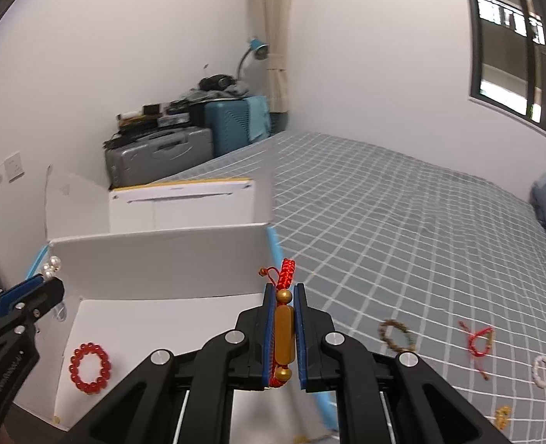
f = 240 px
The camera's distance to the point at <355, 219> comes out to 58.4 cm.
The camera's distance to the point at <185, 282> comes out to 30.8 cm.
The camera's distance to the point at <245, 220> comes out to 50.9 cm.
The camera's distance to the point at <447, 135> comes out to 85.1 cm.
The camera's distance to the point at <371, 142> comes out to 109.7 cm.
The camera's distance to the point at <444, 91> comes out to 77.1 cm.
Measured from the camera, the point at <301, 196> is 69.4 cm away.
